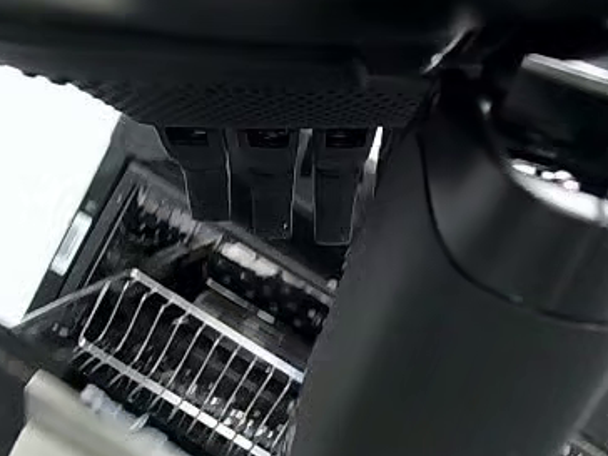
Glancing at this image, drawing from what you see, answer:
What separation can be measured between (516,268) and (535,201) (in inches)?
0.41

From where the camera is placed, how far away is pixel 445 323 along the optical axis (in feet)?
0.255

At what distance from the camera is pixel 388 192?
78 mm

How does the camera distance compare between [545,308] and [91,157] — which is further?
[91,157]

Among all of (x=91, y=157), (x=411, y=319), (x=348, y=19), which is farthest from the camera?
(x=91, y=157)

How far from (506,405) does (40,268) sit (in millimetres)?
514

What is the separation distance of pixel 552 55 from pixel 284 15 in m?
0.033

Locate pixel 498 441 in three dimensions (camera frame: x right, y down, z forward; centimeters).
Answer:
(3.2, 3.5, 8.3)

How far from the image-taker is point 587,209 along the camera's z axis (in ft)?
0.206

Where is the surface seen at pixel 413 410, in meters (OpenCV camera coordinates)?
(0.018, 0.031, 0.085)

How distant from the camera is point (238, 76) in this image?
6.9 cm

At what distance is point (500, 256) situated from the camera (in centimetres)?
7.0

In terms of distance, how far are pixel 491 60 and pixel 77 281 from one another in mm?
506

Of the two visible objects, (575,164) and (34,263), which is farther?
(34,263)

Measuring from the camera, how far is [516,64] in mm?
63

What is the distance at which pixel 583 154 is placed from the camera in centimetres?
6.5

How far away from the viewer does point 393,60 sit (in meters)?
0.065

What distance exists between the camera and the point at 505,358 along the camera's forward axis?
0.251ft

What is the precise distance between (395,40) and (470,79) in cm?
1.3

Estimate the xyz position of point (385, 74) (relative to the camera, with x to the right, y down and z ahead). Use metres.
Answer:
(0.011, -0.021, 0.068)

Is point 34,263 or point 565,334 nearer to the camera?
point 565,334

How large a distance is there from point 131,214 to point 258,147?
15.63 inches

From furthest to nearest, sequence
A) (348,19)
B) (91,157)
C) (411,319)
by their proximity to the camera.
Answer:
(91,157)
(411,319)
(348,19)
